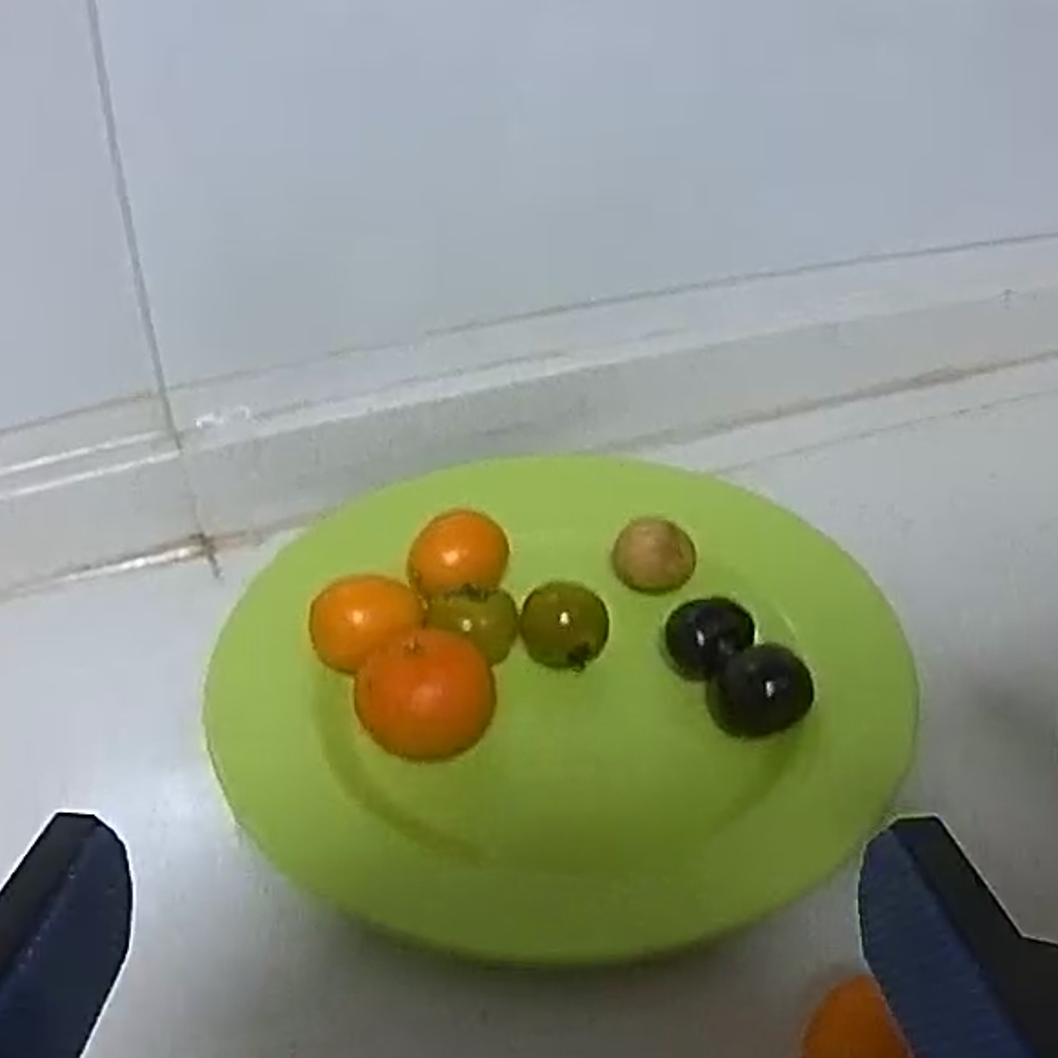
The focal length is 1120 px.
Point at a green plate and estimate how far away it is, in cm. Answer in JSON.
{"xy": [602, 829], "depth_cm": 30.4}
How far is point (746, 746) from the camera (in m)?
0.323
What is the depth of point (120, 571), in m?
0.416
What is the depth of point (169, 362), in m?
0.395
